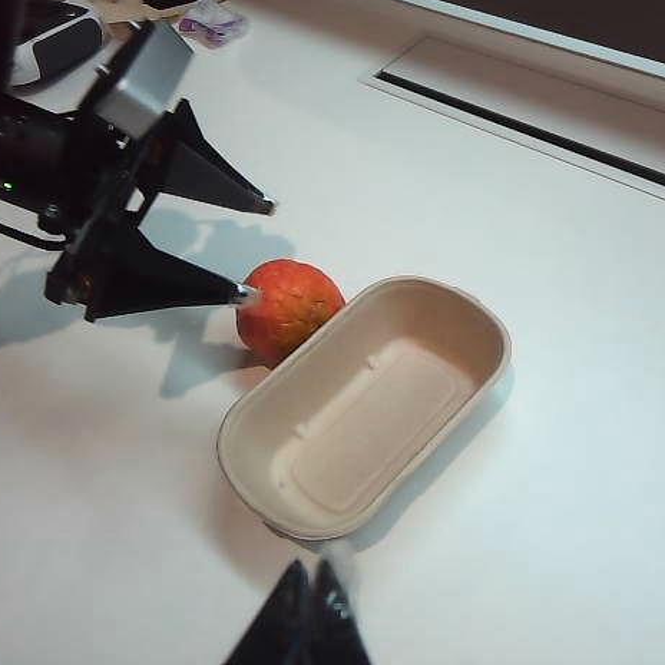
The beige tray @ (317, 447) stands 0.047 m high.
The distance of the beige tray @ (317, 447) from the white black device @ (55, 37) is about 0.636 m.
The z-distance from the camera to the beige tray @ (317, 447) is 0.424 m.
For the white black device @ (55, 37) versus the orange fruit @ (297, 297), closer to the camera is the orange fruit.
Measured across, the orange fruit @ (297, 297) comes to 0.068 m.
